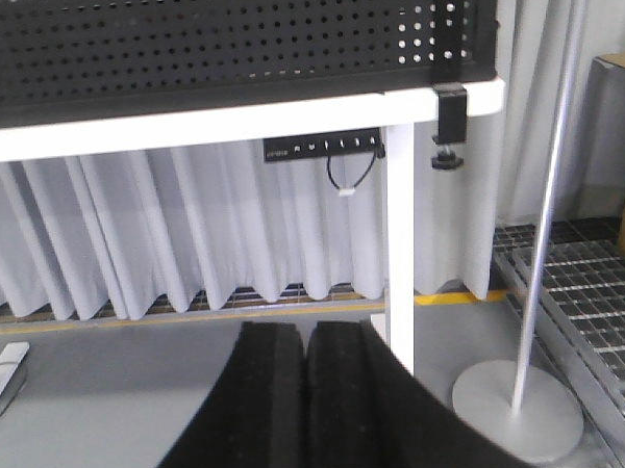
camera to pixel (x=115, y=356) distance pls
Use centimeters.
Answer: Roughly 147.2 centimeters from the viewpoint.
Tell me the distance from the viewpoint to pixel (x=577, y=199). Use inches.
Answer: Its depth is about 64.0 inches.
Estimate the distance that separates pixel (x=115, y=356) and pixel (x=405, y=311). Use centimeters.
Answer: They're about 89.3 centimeters apart.
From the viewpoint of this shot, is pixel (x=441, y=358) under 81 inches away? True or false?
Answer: True
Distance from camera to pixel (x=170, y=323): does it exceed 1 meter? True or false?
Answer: True
